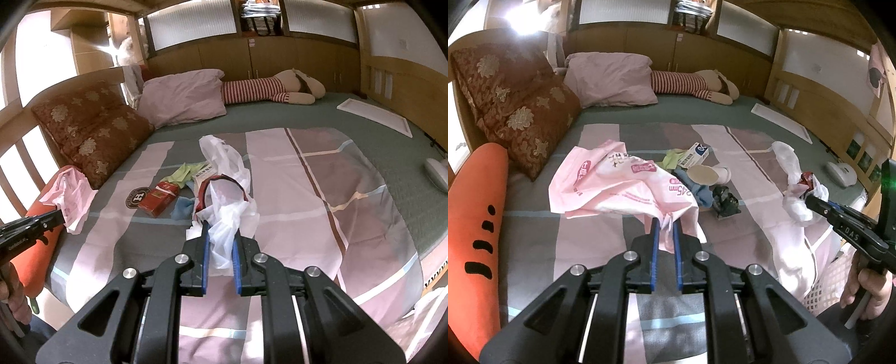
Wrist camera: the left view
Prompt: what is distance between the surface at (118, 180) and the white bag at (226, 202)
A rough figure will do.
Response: 526 millimeters

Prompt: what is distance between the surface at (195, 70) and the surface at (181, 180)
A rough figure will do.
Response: 1163 millimeters

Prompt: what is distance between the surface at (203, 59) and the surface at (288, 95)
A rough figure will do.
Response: 731 millimeters

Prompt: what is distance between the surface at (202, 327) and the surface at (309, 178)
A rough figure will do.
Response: 374 millimeters

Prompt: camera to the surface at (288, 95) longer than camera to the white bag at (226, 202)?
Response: yes

